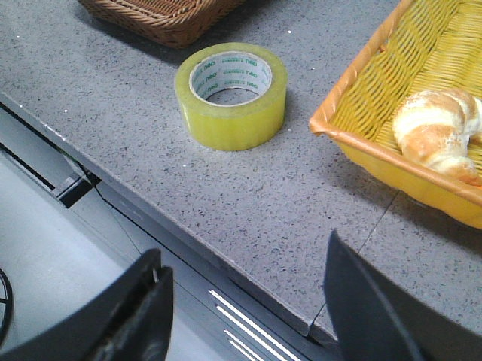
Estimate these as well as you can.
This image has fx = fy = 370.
The yellow basket at pixel <425, 47> is positioned to the gripper's right.
For the jaws to reach the translucent yellow tape roll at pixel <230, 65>, they need to travel 1.5 centimeters left, 3.8 centimeters up and 31.5 centimeters forward.
In the gripper's forward direction, the gap from the tips to the yellow basket at pixel <425, 47> measures 34.7 centimeters.
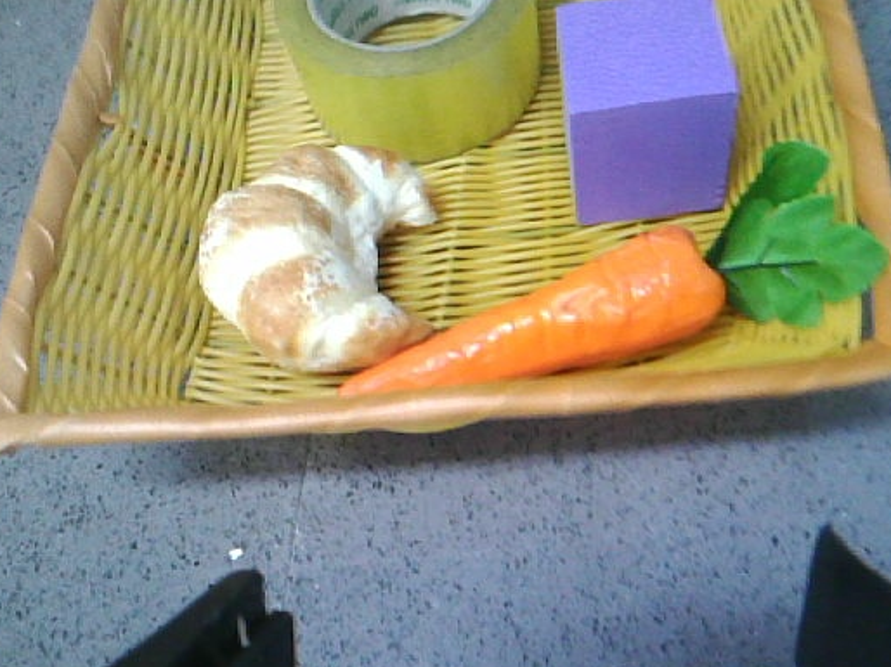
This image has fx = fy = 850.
The tape is positioned to the gripper's left.
For the jaws to reach the purple block, they need to travel 3.9 centimeters right, 7.3 centimeters up and 23.4 centimeters forward.
In the gripper's forward direction, the gap from the tips to the croissant measures 19.7 centimeters.
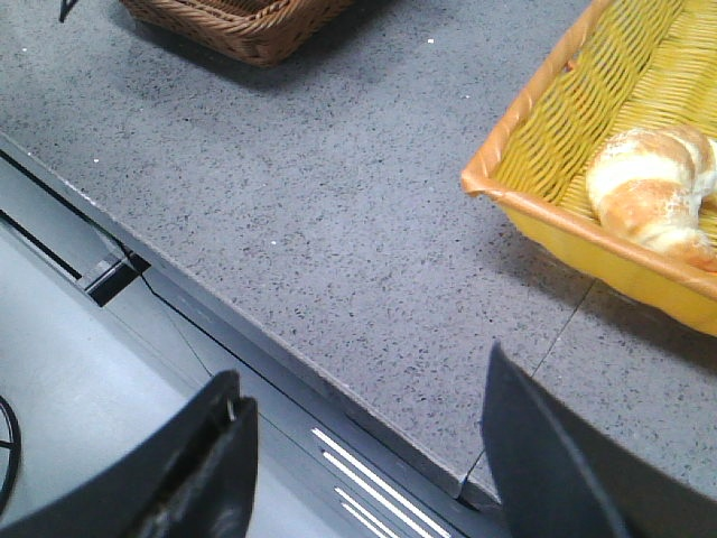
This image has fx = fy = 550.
The yellow basket at pixel <635, 62> is positioned to the gripper's right.
In the gripper's forward direction, the gap from the tips to the yellow basket at pixel <635, 62> measures 34.5 centimeters.
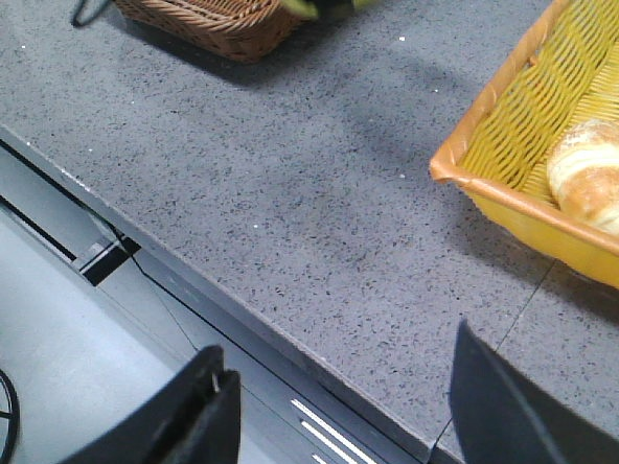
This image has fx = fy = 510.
The yellow basket at pixel <591, 60> is positioned to the gripper's right.
In the gripper's forward direction, the gap from the tips to the yellow basket at pixel <591, 60> measures 34.3 centimeters.
